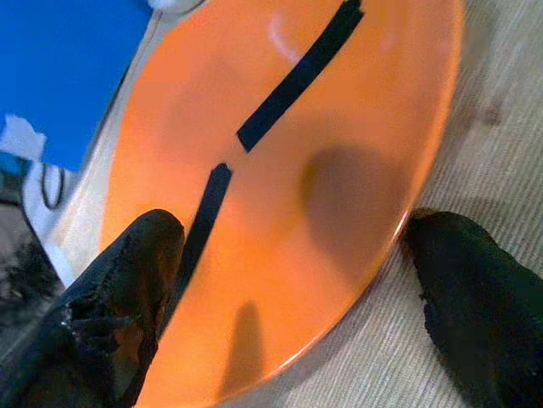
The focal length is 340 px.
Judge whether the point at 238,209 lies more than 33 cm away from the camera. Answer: no
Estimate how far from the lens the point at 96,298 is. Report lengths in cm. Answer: I'd say 6 cm.
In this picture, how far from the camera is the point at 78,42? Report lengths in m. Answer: The point at 78,42 sits about 0.30 m away.
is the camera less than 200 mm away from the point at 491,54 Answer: yes
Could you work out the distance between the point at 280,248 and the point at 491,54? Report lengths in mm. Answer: 92 mm
